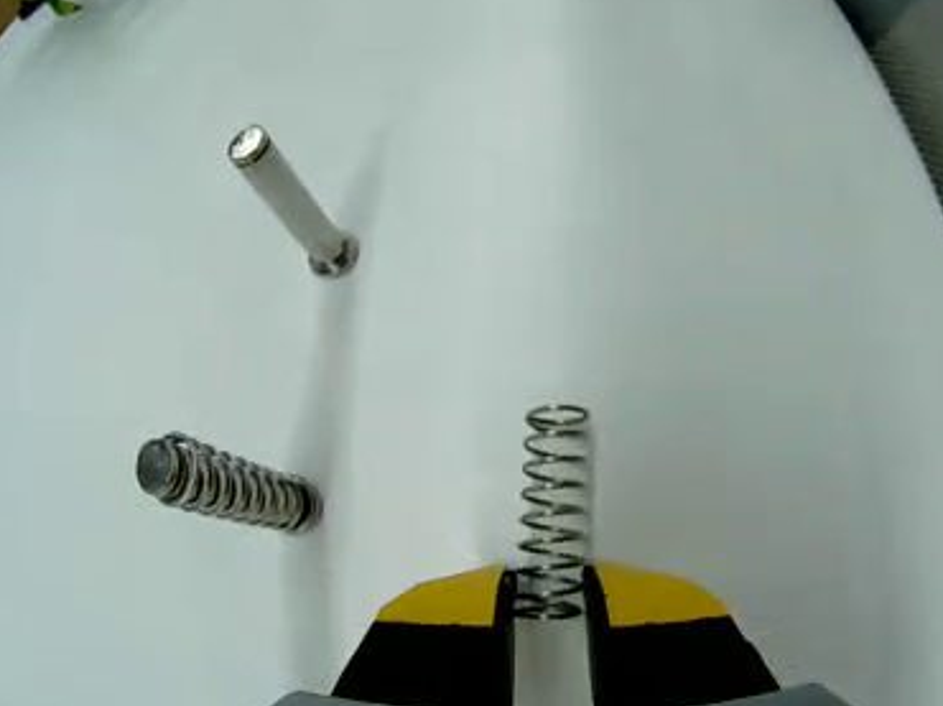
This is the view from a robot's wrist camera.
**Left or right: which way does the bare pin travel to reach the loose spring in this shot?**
Right

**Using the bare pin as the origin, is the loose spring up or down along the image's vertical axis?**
Down

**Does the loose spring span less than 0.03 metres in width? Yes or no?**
Yes

